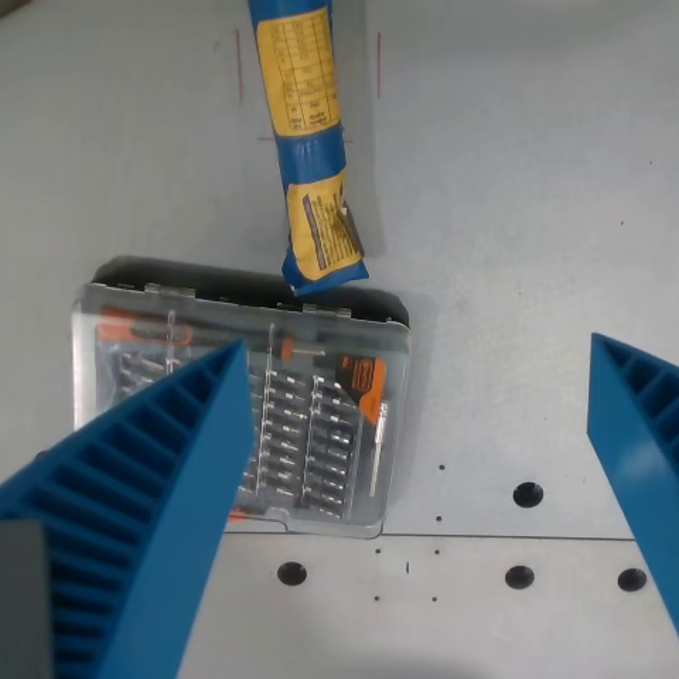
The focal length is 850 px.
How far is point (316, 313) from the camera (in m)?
0.44
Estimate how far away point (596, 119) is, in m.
0.42
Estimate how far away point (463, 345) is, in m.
0.47
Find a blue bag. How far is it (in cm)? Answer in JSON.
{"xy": [306, 128], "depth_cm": 38.3}
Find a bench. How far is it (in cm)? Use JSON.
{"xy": [606, 184], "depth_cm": 43.1}
